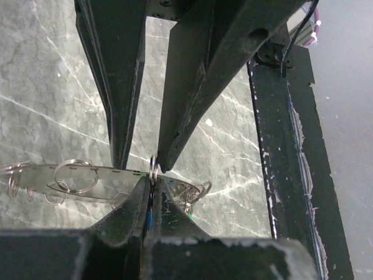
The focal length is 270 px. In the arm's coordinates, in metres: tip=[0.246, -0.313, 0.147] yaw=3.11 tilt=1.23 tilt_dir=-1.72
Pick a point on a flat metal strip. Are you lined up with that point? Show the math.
Flat metal strip: at (36, 176)
Going straight down, the gripper lands at: (117, 208)
Gap right in the picture ≈ -0.078 m
Gap up in the picture ≈ 0.025 m
Picture right, in the arm's axes = (cos(yaw), sin(yaw)) = (cos(3.11), sin(3.11)) = (-1.000, 0.032)
Picture up, in the arm's axes = (-sin(yaw), cos(yaw)) = (-0.032, -1.000)
Move = gap right · picture right + gap up · picture up = -0.078 · (-1.000, 0.032) + 0.025 · (-0.032, -1.000) = (0.077, -0.027) m
Target = tip + move = (0.246, -0.313) + (0.077, -0.027) = (0.323, -0.340) m
Distance to move = √(0.077² + (-0.027)²) = 0.082 m
Lined up (within 0.02 m)? 0.082 ≥ 0.02, so no
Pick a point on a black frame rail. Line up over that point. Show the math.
Black frame rail: at (276, 156)
Going straight down, the gripper lands at: (117, 208)
Gap right in the picture ≈ 0.210 m
Gap up in the picture ≈ 0.080 m
Picture right, in the arm's axes = (cos(yaw), sin(yaw)) = (cos(3.11), sin(3.11)) = (-1.000, 0.032)
Picture up, in the arm's axes = (-sin(yaw), cos(yaw)) = (-0.032, -1.000)
Move = gap right · picture right + gap up · picture up = 0.210 · (-1.000, 0.032) + 0.080 · (-0.032, -1.000) = (-0.213, -0.073) m
Target = tip + move = (0.246, -0.313) + (-0.213, -0.073) = (0.033, -0.386) m
Distance to move = √((-0.213)² + (-0.073)²) = 0.225 m
Lined up already (within 0.02 m)? 0.225 ≥ 0.02, so no
